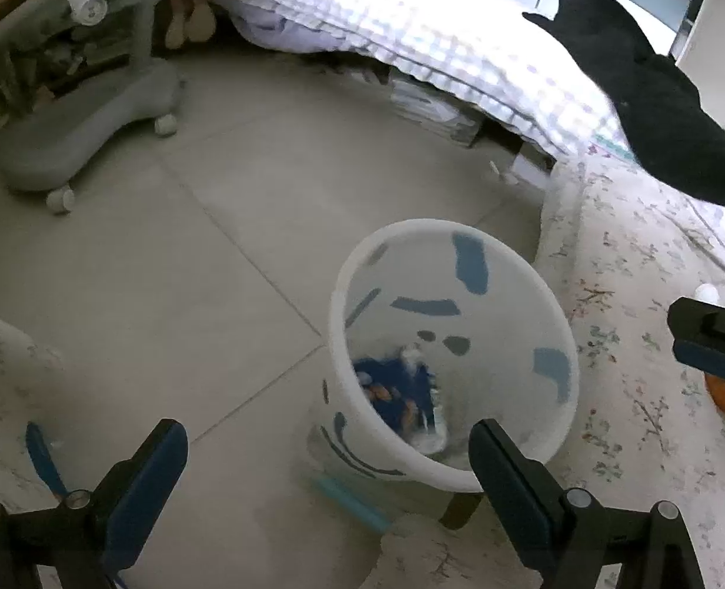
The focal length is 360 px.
(1) Depth check: is point (142, 126) in front of point (451, 128) from the camera's point of view? (yes/no)
Solution: yes
(2) How far is point (424, 198) from where the picture was taken? In centimeters, please. Reply in plain English.
Solution: Estimated at 73.2 centimeters.
(3) What's the distance to point (532, 465) from the camera position? In centimeters, please. Reply in plain English.
Solution: The camera is 7.7 centimeters from point (532, 465).
(4) Distance of point (77, 293) from camera < 100 centimeters? (yes/no)
Solution: yes
